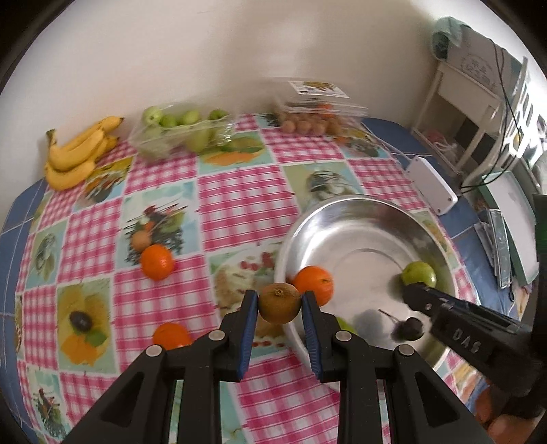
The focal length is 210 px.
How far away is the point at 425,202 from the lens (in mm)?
314

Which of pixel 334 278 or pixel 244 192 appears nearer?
pixel 334 278

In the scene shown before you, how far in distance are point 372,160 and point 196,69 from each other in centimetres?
38.9

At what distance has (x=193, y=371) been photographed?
0.06 metres

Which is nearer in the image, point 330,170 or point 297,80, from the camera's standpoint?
point 330,170

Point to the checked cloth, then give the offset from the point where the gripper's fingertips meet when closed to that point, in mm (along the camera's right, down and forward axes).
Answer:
(239, 191), offset (-50, -100, 143)

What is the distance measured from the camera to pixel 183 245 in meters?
0.23

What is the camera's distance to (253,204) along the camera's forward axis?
26.5 cm

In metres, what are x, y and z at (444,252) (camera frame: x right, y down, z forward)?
(0.225, 0.016, 0.217)

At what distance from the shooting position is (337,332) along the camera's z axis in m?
0.08

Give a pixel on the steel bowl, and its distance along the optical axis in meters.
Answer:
(342, 219), 0.252 meters

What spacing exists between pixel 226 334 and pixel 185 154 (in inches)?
12.37

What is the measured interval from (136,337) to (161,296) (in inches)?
2.17

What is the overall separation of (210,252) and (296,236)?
9.7 cm

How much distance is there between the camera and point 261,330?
189 millimetres

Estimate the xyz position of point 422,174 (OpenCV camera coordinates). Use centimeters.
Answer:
(27.4, -12.5, 31.3)

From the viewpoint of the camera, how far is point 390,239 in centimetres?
25.6

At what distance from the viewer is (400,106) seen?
1.483 ft

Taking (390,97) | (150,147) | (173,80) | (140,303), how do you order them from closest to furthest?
(140,303) → (150,147) → (173,80) → (390,97)

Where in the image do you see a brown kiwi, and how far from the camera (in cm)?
[279, 302], 11.6 cm
